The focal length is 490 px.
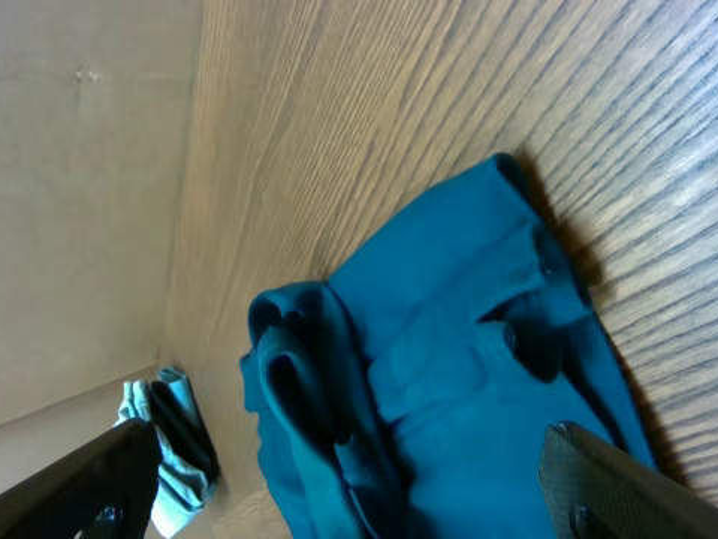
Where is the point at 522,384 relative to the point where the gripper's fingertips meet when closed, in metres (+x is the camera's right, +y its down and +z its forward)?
(0.073, 0.015, 0.118)

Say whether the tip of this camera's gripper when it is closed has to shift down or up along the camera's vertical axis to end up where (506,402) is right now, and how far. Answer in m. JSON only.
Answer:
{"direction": "down", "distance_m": 0.029}

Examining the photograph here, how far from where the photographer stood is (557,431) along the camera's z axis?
3.53 inches

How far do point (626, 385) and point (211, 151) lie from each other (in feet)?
1.474

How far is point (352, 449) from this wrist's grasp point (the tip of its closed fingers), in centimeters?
23.2

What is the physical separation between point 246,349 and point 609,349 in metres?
0.457

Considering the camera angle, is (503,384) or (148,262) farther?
(148,262)

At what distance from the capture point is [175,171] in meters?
0.613

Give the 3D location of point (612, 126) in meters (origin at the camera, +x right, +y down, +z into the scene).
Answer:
(0.094, -0.053, 0.181)

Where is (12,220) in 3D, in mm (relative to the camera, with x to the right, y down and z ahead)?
(-401, -56, 549)

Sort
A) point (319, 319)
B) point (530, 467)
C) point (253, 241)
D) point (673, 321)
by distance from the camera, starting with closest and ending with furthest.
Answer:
1. point (673, 321)
2. point (530, 467)
3. point (319, 319)
4. point (253, 241)

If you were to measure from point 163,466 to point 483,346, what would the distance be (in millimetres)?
788

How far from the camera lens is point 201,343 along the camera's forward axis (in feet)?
2.471

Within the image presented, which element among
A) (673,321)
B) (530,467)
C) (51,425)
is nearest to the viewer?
(673,321)

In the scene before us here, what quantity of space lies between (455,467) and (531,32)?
22.5cm

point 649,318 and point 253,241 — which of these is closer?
point 649,318

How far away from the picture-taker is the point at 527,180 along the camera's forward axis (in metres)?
0.216

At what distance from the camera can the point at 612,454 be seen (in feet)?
0.249

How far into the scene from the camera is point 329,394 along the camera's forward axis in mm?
330

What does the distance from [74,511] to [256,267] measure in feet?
1.421

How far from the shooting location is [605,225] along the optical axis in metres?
0.192

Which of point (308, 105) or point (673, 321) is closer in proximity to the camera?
point (673, 321)

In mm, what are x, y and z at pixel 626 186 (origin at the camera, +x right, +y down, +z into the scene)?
(100, -31, 182)

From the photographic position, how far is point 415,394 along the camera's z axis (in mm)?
278

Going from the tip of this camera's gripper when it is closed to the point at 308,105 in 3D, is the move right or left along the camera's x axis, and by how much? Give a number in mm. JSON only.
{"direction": "left", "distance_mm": 33}

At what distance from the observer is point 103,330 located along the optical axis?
86.2 cm

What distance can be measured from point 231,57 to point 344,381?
0.296 metres
